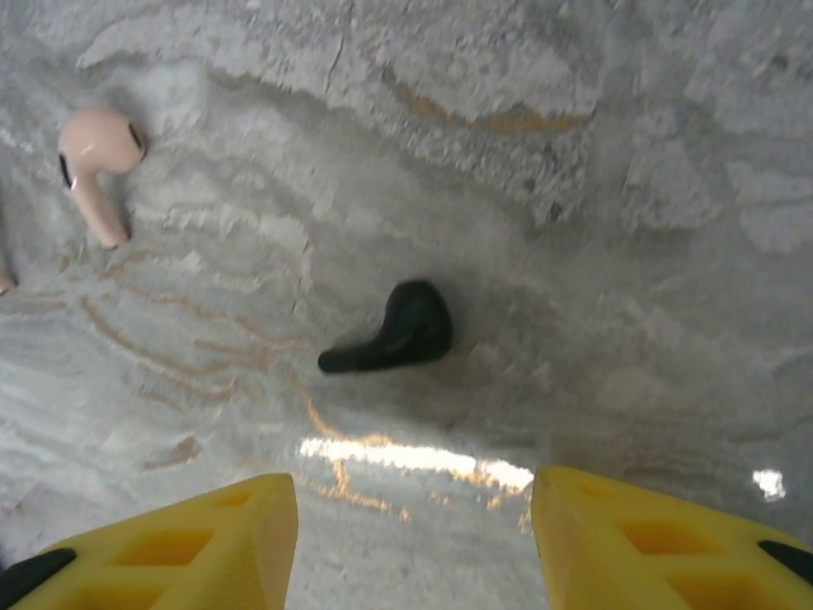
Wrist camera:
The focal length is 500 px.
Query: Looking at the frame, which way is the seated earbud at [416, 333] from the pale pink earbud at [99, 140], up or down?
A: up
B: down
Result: B
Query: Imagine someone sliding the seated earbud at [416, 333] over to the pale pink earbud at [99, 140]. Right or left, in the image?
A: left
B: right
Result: A
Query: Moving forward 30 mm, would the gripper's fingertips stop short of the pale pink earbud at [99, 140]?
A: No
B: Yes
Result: B
